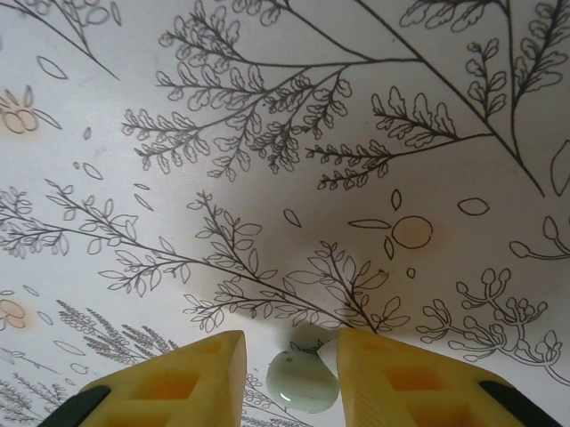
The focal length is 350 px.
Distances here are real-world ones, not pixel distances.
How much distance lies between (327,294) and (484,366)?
0.050 meters

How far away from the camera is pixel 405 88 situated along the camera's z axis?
6.5 centimetres

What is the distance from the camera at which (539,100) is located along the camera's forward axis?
6.3 cm

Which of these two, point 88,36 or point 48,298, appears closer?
point 88,36

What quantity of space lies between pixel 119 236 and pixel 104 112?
3.4 cm

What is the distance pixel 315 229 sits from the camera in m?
0.083

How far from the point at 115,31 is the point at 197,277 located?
0.202 ft

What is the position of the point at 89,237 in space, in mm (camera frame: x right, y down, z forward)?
(-55, 7, 95)

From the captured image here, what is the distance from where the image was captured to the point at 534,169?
2.71 inches

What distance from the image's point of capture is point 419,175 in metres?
0.073

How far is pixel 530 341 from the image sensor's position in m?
0.090

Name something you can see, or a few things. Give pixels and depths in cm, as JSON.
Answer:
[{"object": "table", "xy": [267, 133], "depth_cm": 7.3}]

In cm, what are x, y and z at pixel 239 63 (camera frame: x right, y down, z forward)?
(-0.9, -2.9, 6.7)

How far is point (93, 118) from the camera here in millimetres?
78

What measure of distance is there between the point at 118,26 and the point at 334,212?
58 mm

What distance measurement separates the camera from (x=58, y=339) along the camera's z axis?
0.122m

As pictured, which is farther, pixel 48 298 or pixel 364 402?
pixel 48 298
